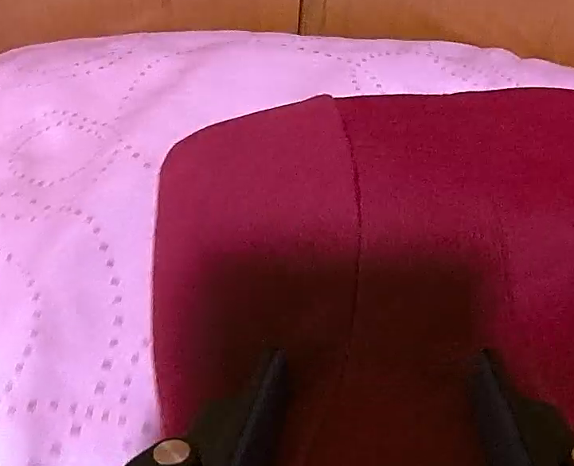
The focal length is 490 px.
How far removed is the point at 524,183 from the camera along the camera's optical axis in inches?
6.23

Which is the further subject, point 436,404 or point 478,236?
point 478,236

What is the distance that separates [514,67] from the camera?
342 millimetres

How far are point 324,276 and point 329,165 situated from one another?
4.4 centimetres

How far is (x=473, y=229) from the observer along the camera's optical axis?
146 millimetres

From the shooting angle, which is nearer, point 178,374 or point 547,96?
point 178,374

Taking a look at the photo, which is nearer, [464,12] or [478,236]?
[478,236]

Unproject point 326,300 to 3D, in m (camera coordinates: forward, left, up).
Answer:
(0.134, -0.011, -0.019)

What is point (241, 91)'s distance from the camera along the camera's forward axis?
0.952 ft

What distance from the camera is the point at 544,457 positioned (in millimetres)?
70

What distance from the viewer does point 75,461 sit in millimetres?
125

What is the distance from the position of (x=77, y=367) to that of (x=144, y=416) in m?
0.030

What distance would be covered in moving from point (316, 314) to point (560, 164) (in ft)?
0.366

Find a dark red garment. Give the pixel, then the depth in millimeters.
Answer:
(536, 220), 147 millimeters

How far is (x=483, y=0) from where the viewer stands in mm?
395

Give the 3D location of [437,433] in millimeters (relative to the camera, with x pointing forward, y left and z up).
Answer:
(106, -35, -48)

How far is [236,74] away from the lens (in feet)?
0.998
